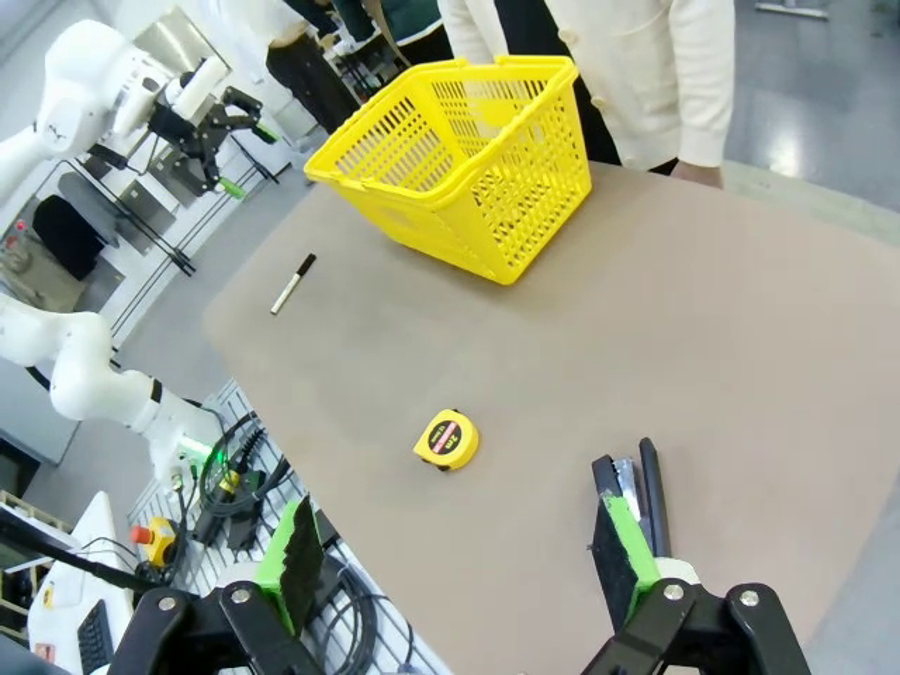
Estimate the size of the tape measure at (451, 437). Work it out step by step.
Actual size ≈ 5.6 cm
Endpoints: (434, 464), (465, 418)
Size in the image = √((465 - 434)² + (464 - 418)²) = 55 px
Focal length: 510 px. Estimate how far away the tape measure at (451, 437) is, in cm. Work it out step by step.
Depth = focal length × actual size / size in the image = 510 × 5.6 / 55 = 51.9 cm
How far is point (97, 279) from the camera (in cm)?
374.8
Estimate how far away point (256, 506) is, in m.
0.840
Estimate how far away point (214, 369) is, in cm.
281.4
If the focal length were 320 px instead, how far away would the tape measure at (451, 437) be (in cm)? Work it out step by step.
Depth = focal length × actual size / size in the image = 320 × 5.6 / 55 = 32.6 cm
